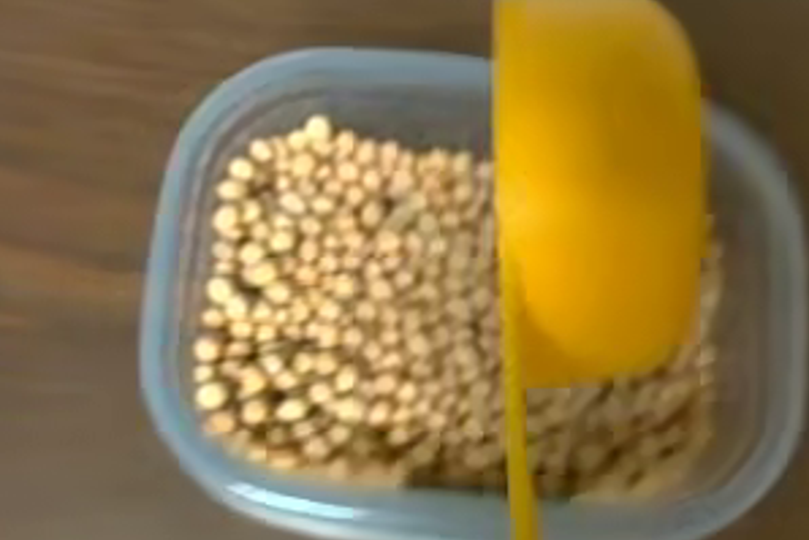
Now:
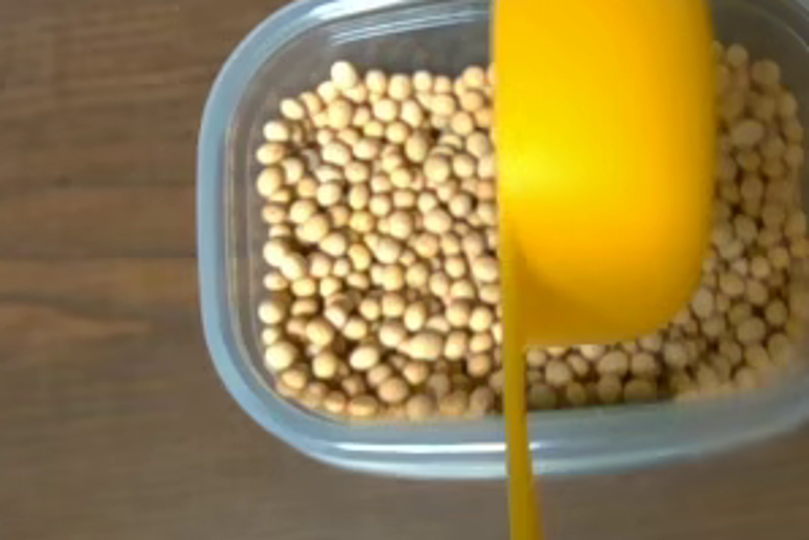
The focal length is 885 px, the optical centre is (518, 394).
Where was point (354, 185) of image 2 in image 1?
[307, 237]
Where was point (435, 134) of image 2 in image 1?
[391, 204]
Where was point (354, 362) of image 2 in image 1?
[281, 412]
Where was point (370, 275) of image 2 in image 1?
[307, 329]
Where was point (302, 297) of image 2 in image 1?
[239, 338]
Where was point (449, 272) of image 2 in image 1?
[384, 340]
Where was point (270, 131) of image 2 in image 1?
[236, 167]
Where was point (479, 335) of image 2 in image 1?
[403, 406]
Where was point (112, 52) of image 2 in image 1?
[44, 31]
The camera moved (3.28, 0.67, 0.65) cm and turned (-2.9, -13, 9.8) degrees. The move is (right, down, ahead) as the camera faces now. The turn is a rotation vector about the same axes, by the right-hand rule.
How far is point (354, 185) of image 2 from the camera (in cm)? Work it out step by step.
Same point in image 1: (307, 237)
Lens distortion: small
Corrected for the turn = (307, 237) rotated by (2.9, 13, -9.8) degrees = (483, 217)
Shift in x = 483 - 354 = 129 px
Pixels from centre = 483 - 518 = -35 px
Depth = (focal length * move right - pixels from centre * move ahead) / shift = (885 * 3.28 - (-35) * 0.65) / 129 = (2902.8 - (-22.75)) / 129 = 2925.55 / 129 = 22.7 cm
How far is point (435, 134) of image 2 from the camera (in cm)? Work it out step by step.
Same point in image 1: (391, 204)
Lens distortion: small
Corrected for the turn = (391, 204) rotated by (2.9, 13, -9.8) degrees = (557, 166)
Shift in x = 557 - 435 = 122 px
Pixels from centre = 557 - 518 = 39 px
Depth = (focal length * move right - pixels from centre * move ahead) / shift = (885 * 3.28 - 39 * 0.65) / 122 = (2902.8 - 25.35) / 122 = 2877.45 / 122 = 23.6 cm
